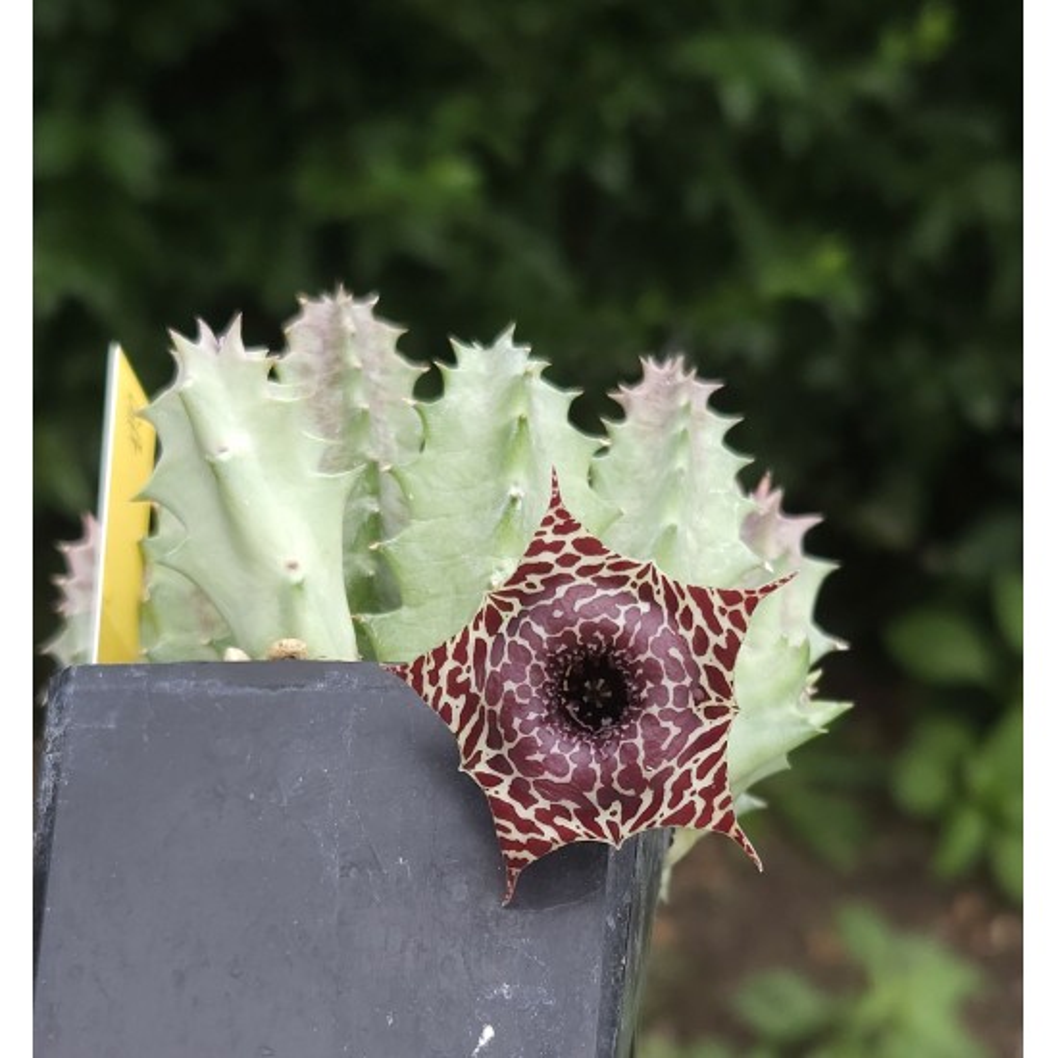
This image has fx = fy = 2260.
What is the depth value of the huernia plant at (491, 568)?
9.9in
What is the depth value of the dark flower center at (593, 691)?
9.2in
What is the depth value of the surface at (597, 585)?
9.1in
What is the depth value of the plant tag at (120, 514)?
10.7in
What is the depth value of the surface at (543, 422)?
10.4in
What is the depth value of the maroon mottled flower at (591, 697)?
9.2in
